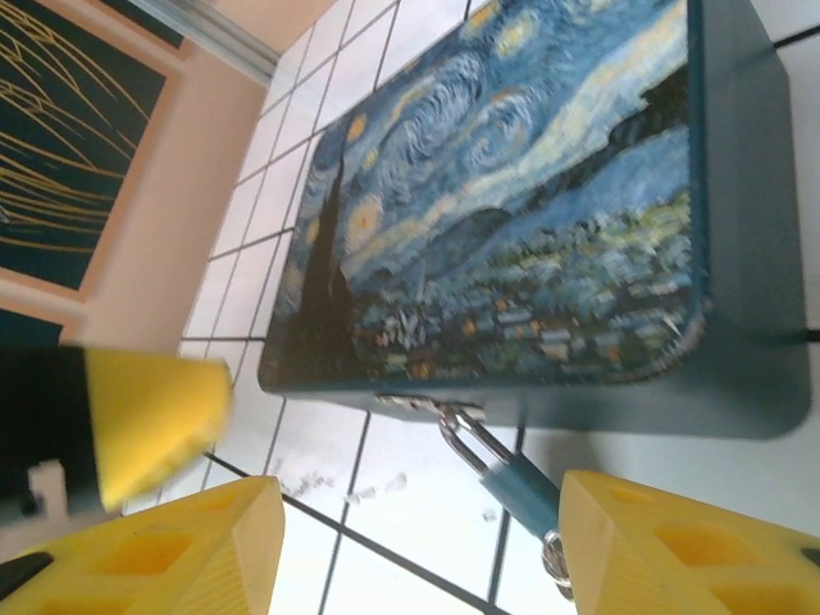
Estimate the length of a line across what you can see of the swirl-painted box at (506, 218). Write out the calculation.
Actual size ≈ 18.0 cm
Endpoints: (297, 218), (796, 218)
Apparent size = 796 - 297 = 499 px
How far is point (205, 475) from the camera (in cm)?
40.7
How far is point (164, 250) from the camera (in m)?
0.649
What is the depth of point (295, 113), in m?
0.544
